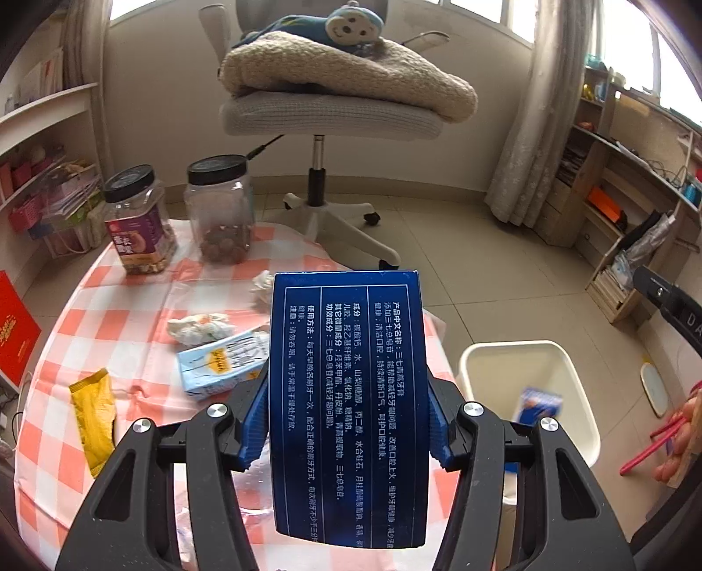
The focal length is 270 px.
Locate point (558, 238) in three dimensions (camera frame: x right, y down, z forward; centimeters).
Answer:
(122.9, -30.1, 118.1)

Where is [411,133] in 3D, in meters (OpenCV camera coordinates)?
(0.134, -0.317, 0.468)

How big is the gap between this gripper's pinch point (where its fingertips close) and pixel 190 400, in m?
0.218

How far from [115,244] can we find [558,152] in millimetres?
1670

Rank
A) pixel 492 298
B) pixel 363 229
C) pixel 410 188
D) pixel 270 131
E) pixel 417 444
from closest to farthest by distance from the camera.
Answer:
pixel 417 444 < pixel 270 131 < pixel 492 298 < pixel 363 229 < pixel 410 188

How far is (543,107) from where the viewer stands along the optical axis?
74.4cm

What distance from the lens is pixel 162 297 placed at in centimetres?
33.9

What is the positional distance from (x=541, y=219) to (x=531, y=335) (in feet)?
2.962

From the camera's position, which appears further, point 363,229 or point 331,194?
point 331,194

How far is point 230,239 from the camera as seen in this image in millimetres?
392

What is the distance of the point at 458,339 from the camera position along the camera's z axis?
680mm

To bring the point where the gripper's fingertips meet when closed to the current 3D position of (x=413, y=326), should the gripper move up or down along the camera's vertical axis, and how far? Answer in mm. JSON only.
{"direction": "up", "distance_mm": 22}

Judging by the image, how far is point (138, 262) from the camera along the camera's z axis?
353mm

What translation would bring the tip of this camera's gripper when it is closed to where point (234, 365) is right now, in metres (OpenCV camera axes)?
(-0.111, 0.040, 0.120)

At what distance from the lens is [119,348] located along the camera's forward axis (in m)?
0.265

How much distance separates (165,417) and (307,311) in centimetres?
25.3

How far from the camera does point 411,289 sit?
9.8 cm

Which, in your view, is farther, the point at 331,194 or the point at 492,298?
the point at 331,194

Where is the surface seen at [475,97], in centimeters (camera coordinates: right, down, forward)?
(30.4, -45.2, 45.7)

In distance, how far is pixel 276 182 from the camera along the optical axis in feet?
3.865

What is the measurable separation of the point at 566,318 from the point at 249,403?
1.133 metres

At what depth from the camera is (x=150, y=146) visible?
867 millimetres

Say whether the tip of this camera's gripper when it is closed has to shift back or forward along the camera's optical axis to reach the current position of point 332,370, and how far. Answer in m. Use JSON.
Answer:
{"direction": "back", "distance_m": 0.040}

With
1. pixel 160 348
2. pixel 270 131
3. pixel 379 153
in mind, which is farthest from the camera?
pixel 379 153

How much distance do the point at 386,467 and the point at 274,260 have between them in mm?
384

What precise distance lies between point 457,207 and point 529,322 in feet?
2.561
